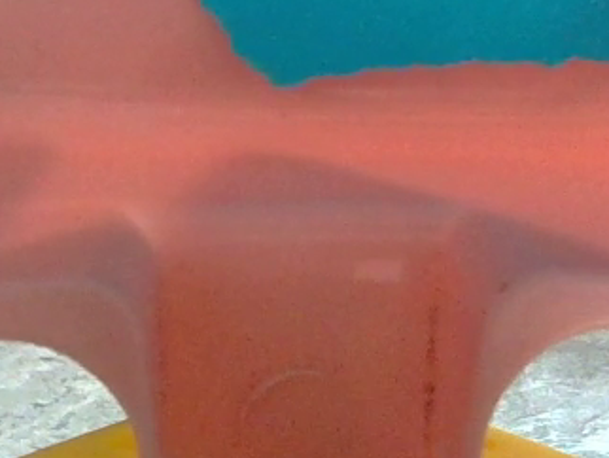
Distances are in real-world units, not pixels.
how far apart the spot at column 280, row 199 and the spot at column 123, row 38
2.8 cm
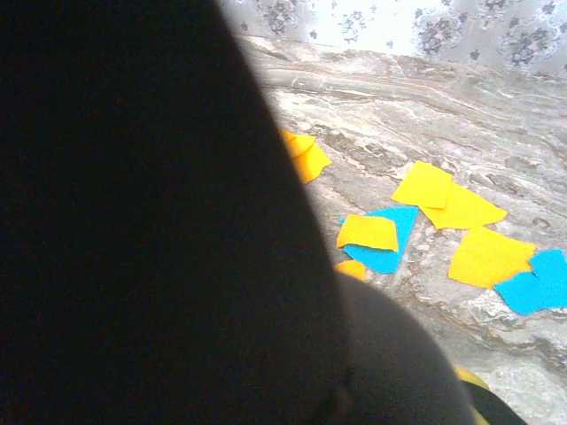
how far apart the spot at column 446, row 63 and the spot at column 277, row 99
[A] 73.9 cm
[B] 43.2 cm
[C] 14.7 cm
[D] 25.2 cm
D
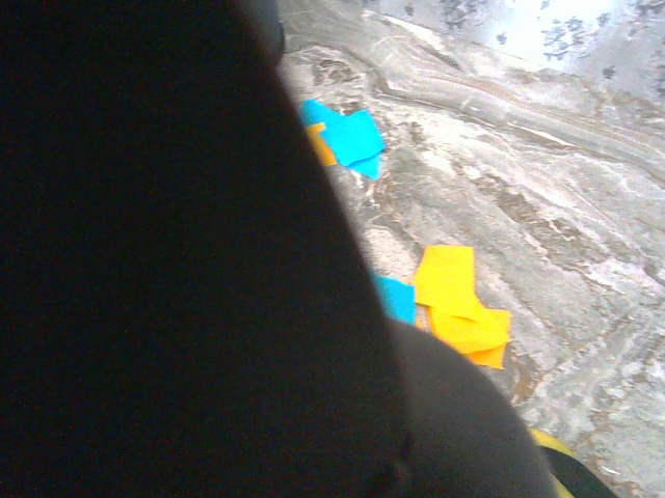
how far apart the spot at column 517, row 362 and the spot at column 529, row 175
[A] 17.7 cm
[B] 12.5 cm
A
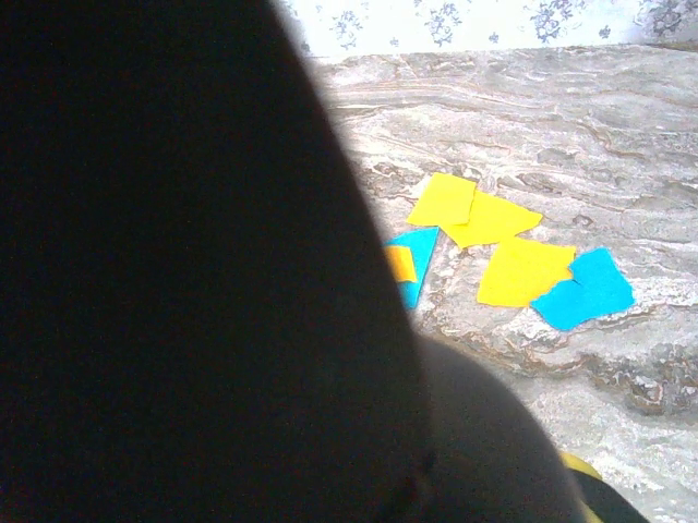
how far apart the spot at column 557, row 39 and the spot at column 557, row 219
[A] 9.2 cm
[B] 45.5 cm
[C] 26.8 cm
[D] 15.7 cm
C
